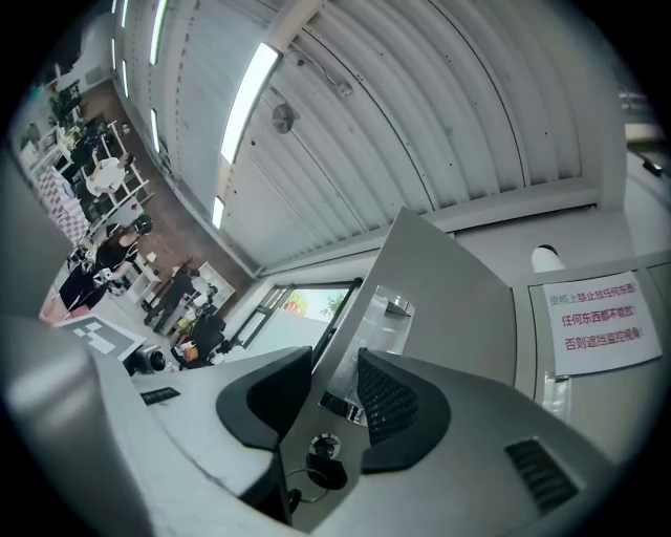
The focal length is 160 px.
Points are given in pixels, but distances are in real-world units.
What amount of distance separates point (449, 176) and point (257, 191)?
7.492 feet

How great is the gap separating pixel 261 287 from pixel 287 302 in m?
1.240

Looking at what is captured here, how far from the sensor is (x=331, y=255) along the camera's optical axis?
1922 millimetres

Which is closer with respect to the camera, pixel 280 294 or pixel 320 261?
pixel 320 261

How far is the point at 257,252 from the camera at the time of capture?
146.20 inches

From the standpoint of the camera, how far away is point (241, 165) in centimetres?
177.0

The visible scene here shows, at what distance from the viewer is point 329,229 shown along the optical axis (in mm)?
1918

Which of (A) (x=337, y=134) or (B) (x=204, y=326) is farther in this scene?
(B) (x=204, y=326)

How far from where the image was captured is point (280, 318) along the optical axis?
2.447m

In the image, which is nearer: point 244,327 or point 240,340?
point 240,340

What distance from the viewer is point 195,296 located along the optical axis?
3.050 m

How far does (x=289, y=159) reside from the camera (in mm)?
1421

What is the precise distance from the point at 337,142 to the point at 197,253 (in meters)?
4.253

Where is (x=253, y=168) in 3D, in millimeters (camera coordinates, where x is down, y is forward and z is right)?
(-1284, 1722, -1059)

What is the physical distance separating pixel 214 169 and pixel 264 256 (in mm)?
2168

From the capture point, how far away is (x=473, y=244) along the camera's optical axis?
81.2 centimetres

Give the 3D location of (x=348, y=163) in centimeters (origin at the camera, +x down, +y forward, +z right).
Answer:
(-88.2, 119.4, 11.4)

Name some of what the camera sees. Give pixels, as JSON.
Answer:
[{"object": "locker door", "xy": [441, 282]}]
